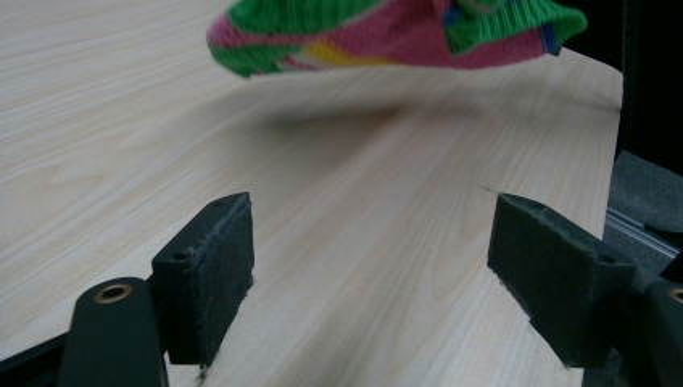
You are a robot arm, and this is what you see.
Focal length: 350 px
Q1. what is distance of the spot at (661,241) to the camera
A1. 111.8 centimetres

Q2. For this image, determine the depth of the spot at (100,136).
A2. 19.7 centimetres

Q3. From this vantage point, how far off is the spot at (16,74)?
A3. 21.9 centimetres

Q4. Tell me which of the spot at (66,97) and the spot at (447,268) is more distant from the lens.
A4. the spot at (66,97)

Q5. How far away does the spot at (298,303) sit from the point where this was shot?
A5. 15.2 centimetres

